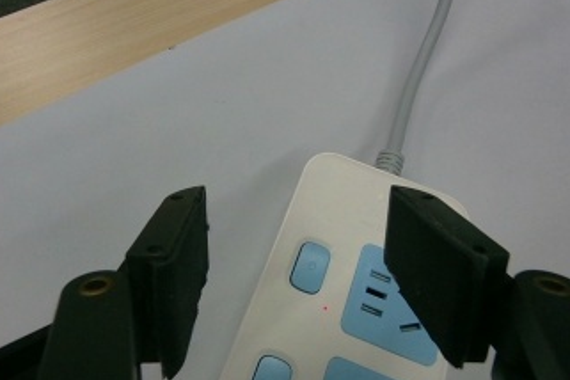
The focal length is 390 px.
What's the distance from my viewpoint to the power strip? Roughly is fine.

About 5 inches

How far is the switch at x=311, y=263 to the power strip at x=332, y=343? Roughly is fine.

About 1 inch

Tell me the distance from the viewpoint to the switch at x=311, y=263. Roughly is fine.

About 6 inches

